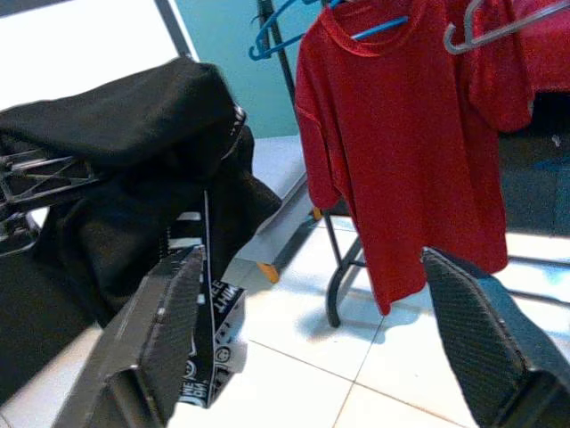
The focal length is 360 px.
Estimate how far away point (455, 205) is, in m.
0.675
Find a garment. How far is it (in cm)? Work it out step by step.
Position in the image: (401, 116)
Endpoints: (307, 168), (496, 136)
Size in the image = √((496 - 307)² + (168 - 136)²) = 192 px
Real size ≈ 35.2 cm
Distance from the camera = focal length · real size / size in the image = 360 · 35.2 / 192 = 66.0 cm
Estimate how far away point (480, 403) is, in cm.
8.0
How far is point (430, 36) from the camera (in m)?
0.549
